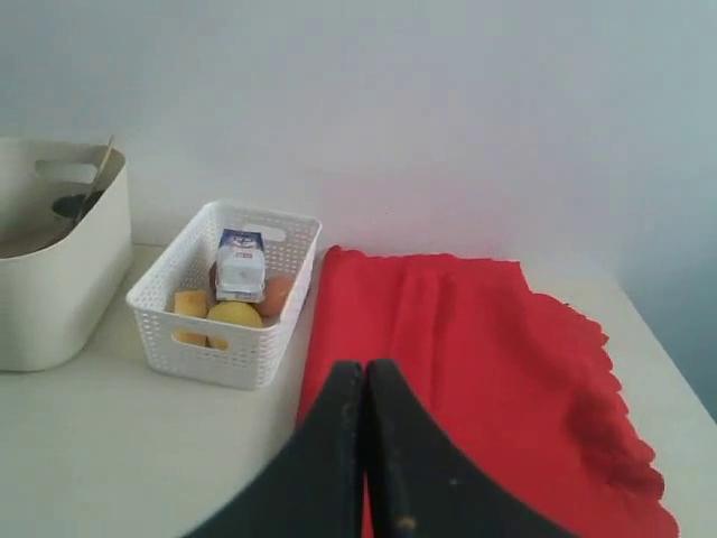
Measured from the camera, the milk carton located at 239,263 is 22 inches away.
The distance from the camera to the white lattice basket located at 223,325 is 20 inches.
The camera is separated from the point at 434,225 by 28 inches.
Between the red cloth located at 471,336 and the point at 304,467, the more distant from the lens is the red cloth located at 471,336.
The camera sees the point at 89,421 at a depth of 20 inches.
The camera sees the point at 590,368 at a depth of 23 inches.
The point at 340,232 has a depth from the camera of 29 inches.
